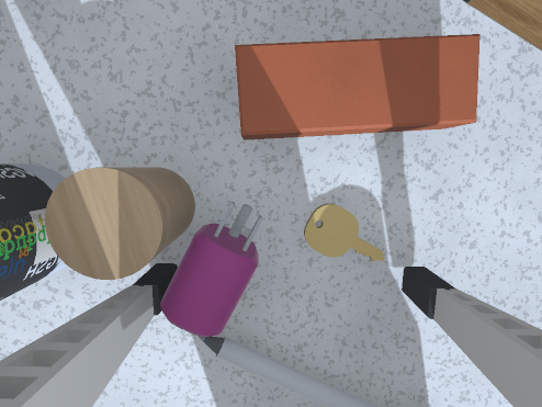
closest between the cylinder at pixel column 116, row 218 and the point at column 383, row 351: the cylinder at pixel column 116, row 218
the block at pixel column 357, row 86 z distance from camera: 11 cm
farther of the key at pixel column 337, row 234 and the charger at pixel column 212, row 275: the key
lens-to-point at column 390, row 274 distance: 14 cm
